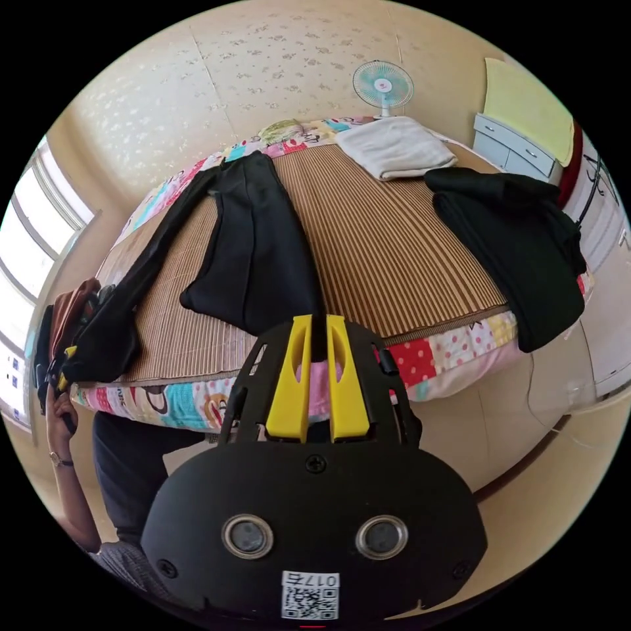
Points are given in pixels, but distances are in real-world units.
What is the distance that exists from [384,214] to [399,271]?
147mm

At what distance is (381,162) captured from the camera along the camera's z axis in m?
0.35

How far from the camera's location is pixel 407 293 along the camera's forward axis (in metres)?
0.24

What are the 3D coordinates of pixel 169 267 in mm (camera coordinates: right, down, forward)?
(-349, -131, 361)

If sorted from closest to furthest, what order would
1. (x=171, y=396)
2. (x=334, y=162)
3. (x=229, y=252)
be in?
(x=171, y=396) < (x=229, y=252) < (x=334, y=162)

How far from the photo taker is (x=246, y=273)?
0.28 metres

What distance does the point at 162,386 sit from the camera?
238 mm

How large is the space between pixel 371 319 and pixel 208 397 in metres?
0.25

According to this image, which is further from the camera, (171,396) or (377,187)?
(377,187)

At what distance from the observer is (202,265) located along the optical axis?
1.050ft

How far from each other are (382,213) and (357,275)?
167mm

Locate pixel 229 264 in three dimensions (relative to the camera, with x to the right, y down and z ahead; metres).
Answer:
(-0.148, -0.099, 0.299)

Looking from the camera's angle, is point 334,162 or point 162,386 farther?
point 334,162

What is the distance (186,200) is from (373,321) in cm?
71.3

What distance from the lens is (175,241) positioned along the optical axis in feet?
1.34

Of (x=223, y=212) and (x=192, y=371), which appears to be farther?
(x=223, y=212)

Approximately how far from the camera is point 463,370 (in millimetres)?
198

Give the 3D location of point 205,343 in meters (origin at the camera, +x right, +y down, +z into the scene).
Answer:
(-0.164, 0.034, 0.253)

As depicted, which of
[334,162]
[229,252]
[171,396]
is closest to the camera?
[171,396]

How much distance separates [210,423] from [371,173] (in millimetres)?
631

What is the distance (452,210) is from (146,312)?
0.68 m

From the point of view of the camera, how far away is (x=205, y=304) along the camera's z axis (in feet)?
0.88

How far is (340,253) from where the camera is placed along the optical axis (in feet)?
0.95
